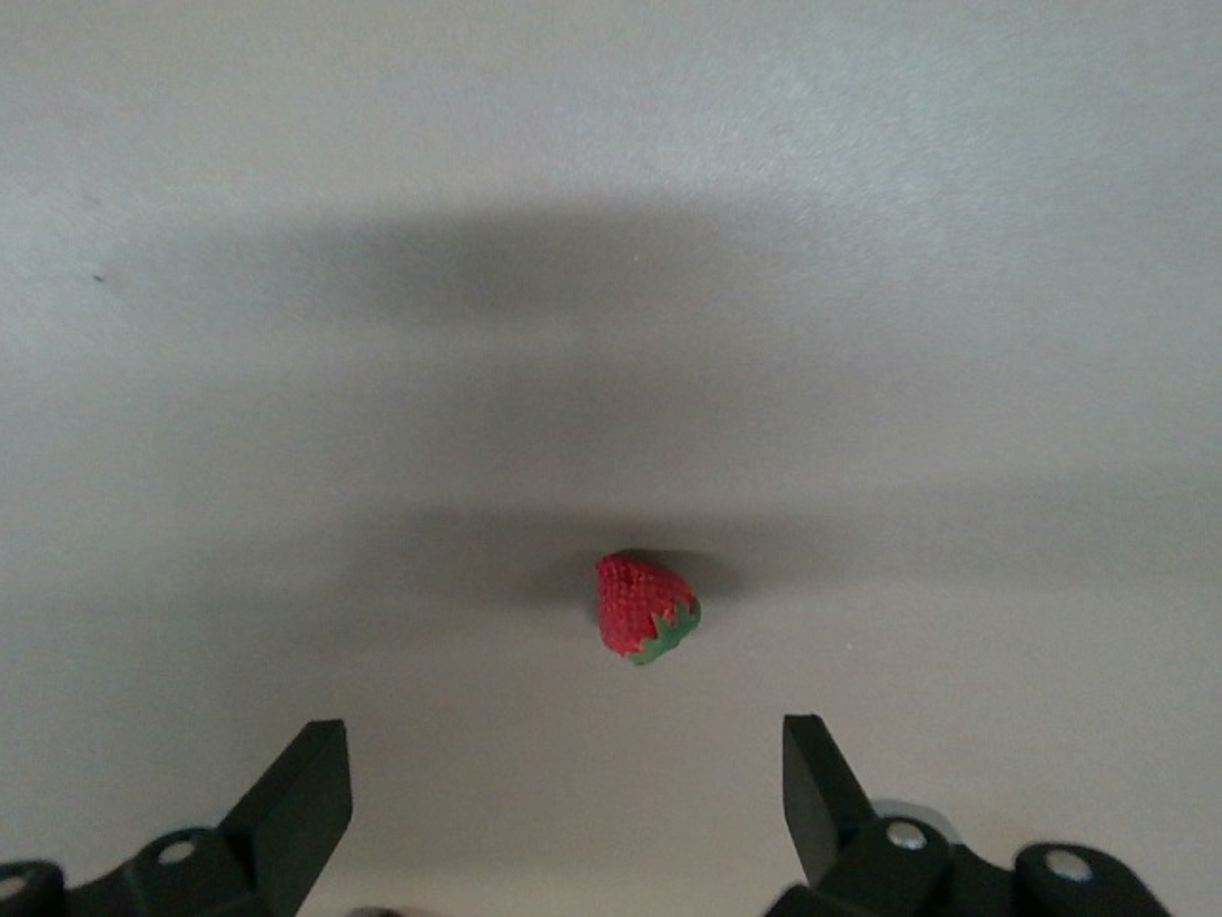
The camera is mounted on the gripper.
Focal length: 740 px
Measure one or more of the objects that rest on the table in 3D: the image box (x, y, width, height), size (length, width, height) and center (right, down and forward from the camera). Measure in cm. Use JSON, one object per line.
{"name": "red strawberry", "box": [596, 554, 105, 111], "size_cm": [3.6, 3.0, 1.8], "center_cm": [1.1, 5.1, 25.4]}

